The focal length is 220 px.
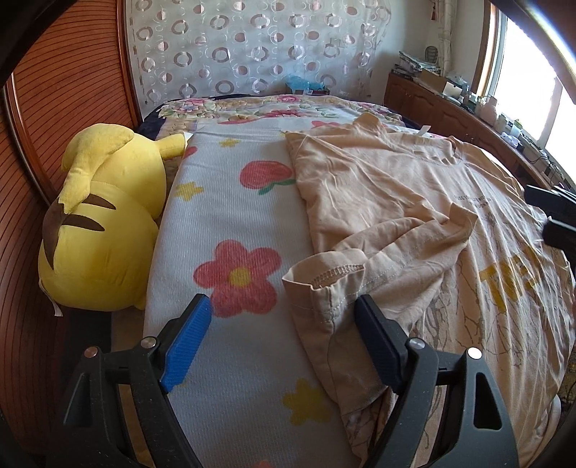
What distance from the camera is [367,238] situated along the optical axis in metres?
0.141

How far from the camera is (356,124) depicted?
0.238 metres

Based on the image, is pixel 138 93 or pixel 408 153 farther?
pixel 138 93

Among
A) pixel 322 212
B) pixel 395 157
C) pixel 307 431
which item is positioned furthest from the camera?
pixel 395 157

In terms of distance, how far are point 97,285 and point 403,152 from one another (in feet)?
1.517

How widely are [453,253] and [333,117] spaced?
3.406 ft

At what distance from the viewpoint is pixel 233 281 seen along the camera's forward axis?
0.434 feet

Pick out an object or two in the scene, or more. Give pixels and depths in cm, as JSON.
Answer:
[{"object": "flowered sheet", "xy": [230, 223], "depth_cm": 16.0}, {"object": "yellow plush toy", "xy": [101, 230], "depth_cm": 25.3}, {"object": "wooden cabinet", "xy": [450, 108], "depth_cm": 104.8}]

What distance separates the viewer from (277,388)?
96 millimetres

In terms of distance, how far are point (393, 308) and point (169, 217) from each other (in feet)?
0.566

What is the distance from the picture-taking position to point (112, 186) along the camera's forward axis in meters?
0.307

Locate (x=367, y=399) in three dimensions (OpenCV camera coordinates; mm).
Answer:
(40, 76, 82)

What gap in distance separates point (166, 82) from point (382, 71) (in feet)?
6.522

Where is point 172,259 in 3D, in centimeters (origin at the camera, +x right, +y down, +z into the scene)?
(-7.5, 1.1, 13.9)

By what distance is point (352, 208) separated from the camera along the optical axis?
6.48 inches

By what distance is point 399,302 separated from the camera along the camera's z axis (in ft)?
0.377

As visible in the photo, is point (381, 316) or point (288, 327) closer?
point (381, 316)

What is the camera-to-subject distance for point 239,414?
85mm
